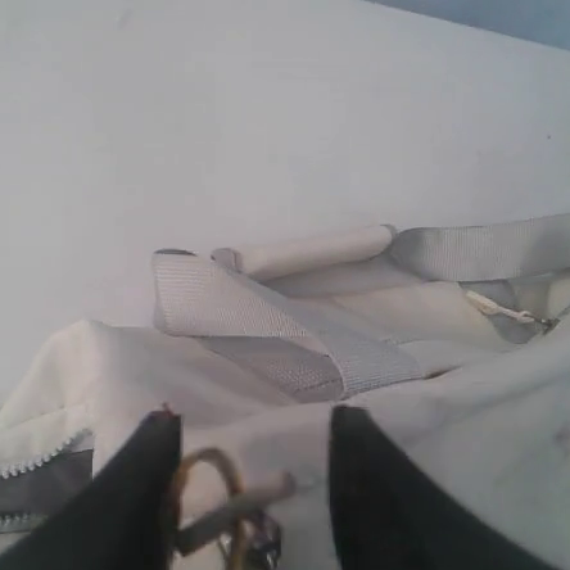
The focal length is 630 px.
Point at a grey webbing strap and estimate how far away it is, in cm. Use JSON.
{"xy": [535, 247], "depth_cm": 42.2}
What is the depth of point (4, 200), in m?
0.36
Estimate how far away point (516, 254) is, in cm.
42.2
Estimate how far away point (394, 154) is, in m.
0.49
